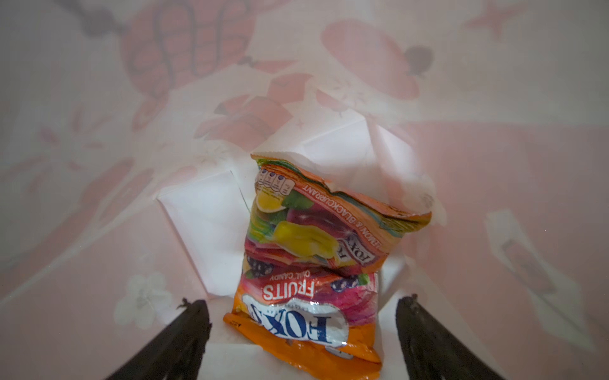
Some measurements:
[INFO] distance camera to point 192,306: 9 centimetres
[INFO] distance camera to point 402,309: 9 centimetres
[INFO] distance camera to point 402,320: 9 centimetres
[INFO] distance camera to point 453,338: 7 centimetres
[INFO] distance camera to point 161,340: 7 centimetres
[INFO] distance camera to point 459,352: 6 centimetres
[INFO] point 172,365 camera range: 7 centimetres
